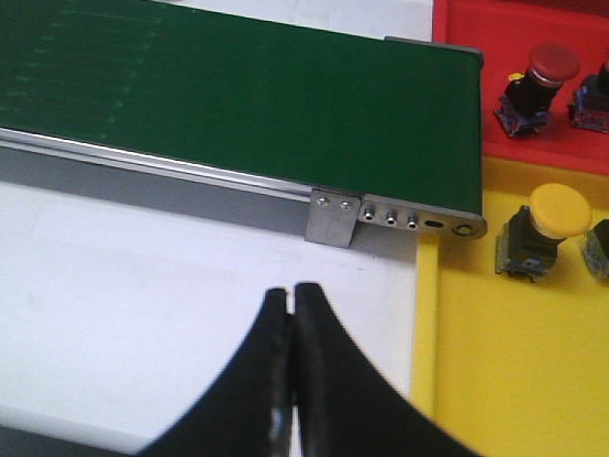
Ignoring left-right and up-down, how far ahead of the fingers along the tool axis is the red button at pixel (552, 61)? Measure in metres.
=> 0.319
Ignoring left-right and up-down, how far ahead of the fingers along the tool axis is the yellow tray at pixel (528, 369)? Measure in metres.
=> 0.193
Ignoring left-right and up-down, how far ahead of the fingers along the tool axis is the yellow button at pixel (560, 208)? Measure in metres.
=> 0.213
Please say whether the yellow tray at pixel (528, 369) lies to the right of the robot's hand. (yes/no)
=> yes
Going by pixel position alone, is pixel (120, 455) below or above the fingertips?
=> below
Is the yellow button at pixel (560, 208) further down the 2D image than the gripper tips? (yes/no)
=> no
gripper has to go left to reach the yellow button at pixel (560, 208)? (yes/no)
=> no
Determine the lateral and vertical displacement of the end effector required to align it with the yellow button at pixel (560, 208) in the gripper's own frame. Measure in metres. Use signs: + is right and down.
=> 0.163, 0.064
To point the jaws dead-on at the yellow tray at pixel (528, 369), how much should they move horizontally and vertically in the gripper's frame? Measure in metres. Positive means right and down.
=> 0.151, 0.169
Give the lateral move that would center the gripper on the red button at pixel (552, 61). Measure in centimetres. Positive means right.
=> 19.3
